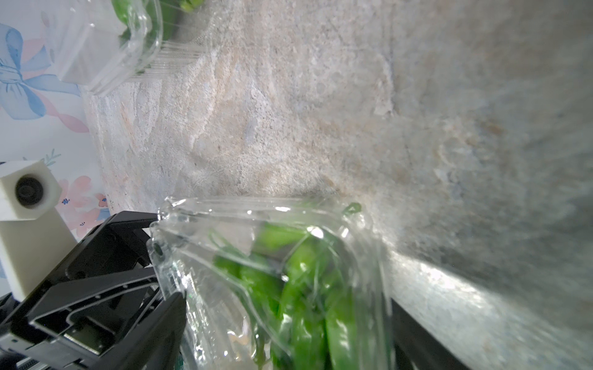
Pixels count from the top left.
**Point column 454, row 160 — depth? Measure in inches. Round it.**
4

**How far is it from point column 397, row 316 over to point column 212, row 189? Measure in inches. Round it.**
7

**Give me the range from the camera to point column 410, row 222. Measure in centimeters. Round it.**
11

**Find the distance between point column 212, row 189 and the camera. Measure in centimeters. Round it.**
20

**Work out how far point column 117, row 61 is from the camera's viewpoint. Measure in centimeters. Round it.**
12

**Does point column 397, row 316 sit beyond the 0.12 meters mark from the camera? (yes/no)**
No.

